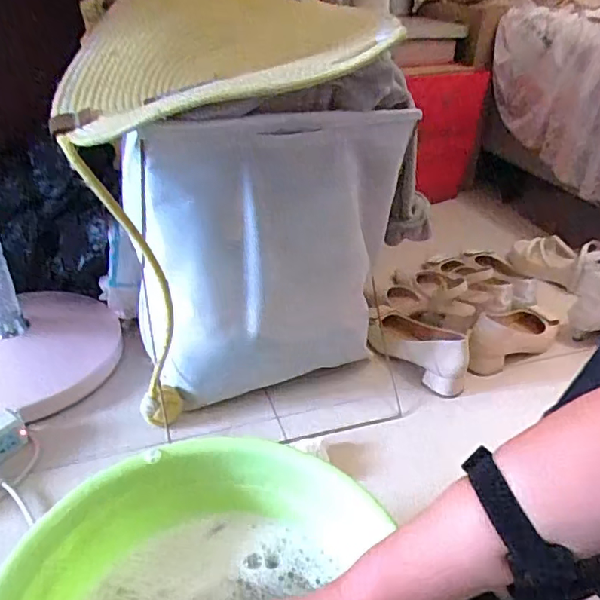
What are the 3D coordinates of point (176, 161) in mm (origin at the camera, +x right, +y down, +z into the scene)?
(-138, -154, 603)

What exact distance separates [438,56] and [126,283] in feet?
3.23

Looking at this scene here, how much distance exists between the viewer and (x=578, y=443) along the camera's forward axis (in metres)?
0.32

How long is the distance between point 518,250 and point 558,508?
98.0cm

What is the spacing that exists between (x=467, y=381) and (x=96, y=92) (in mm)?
674

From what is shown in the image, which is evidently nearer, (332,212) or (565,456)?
(565,456)

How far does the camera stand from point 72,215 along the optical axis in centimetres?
86.0

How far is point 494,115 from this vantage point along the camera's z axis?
1.28 metres

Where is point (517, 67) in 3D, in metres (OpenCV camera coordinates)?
(0.522, -0.559, 1.300)

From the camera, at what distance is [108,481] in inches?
20.53

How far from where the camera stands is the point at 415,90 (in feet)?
4.30

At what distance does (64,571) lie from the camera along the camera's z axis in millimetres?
493

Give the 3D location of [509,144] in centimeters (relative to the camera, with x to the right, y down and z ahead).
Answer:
(51.7, -38.5, 133.8)

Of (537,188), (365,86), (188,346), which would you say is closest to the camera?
(365,86)

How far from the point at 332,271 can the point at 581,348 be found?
546 millimetres

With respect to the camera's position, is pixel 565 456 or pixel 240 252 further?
pixel 240 252

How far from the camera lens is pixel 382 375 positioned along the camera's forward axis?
0.90 m

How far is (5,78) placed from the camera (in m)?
0.84

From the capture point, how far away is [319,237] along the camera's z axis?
697 millimetres

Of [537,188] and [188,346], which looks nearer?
[188,346]

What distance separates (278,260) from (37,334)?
43.6cm

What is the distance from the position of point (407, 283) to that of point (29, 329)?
0.69 metres

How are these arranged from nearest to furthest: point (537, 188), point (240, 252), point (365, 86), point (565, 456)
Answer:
point (565, 456) < point (365, 86) < point (240, 252) < point (537, 188)
